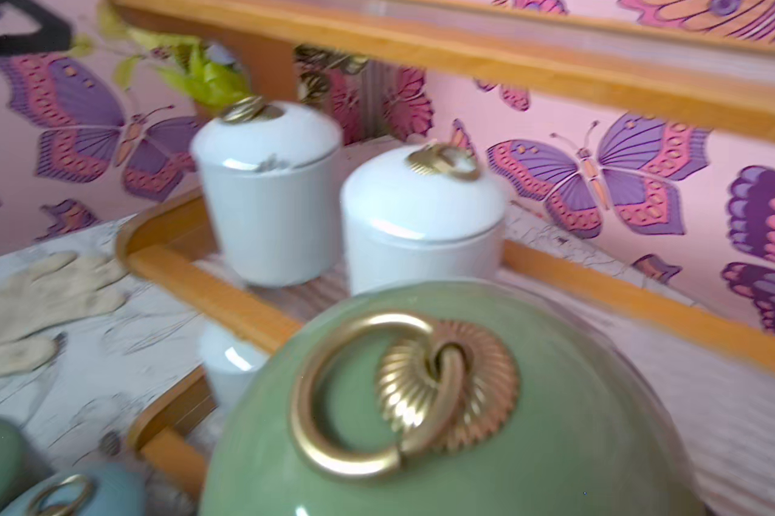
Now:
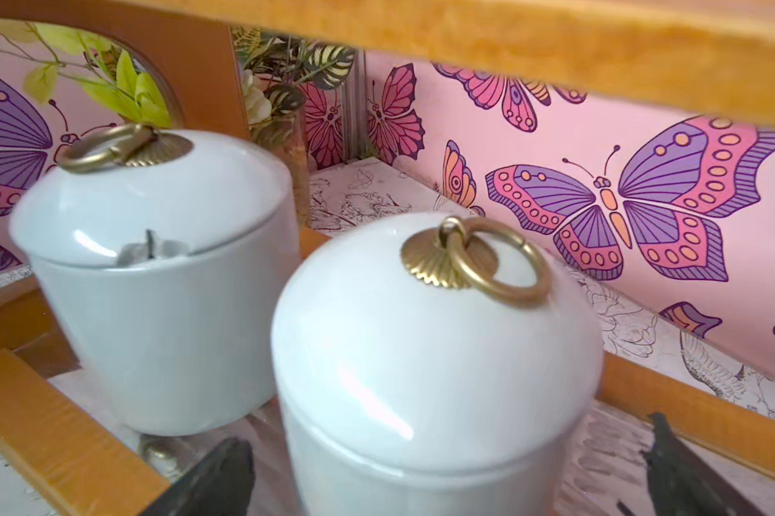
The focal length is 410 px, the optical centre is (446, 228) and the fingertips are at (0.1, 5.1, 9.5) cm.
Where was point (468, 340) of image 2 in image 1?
[440, 193]
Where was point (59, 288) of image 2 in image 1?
[218, 188]
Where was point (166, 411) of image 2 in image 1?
[271, 267]
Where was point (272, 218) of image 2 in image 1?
[332, 154]
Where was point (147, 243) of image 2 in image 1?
[271, 161]
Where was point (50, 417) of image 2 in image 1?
[198, 276]
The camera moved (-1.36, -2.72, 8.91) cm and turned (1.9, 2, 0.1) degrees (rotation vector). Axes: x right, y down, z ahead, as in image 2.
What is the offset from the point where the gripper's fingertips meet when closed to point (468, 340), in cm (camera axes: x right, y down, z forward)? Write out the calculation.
Match in image 1: (440, 193)
Lens distortion: small, but non-square pixels can throw off triangulation
Depth ≈ 7.8 cm
Right of the camera = (x - centre x) * depth / focal length = (468 - 446) * 7.8 / 410 = 0.4 cm
Down from the camera = (y - centre y) * depth / focal length = (340 - 228) * 7.8 / 410 = 2.1 cm
Offset = (right, down, depth) - fingertips = (0.4, 2.1, 7.8) - (0.1, 5.1, 9.5) = (0.3, -3.0, -1.7) cm
Between the fingers? no
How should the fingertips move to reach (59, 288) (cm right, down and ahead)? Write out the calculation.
Match in image 1: (218, 188)
Lens distortion: small
With the camera's turn undone = (218, 188) rotated by (-1.9, -2, -0.1) degrees = (199, 201)
Parallax in x = 199 - 59 = 140 px
Pixels from centre = 199 - 446 = -247 px
Depth = (focal length * move right - pixels from centre * move ahead) / parallax = (410 * (-1.36) - (-247) * 8.91) / 140 = (-557.6 - (-2200.77)) / 140 = 1643.17 / 140 = 11.7 cm
Right of the camera = (x - centre x) * depth / focal length = (59 - 446) * 11.7 / 410 = -11.0 cm
Down from the camera = (y - centre y) * depth / focal length = (288 - 228) * 11.7 / 410 = 1.7 cm
Offset = (right, down, depth) - fingertips = (-11.0, 1.7, 11.7) - (0.1, 5.1, 9.5) = (-11.1, -3.4, 2.2) cm
Between the fingers? no
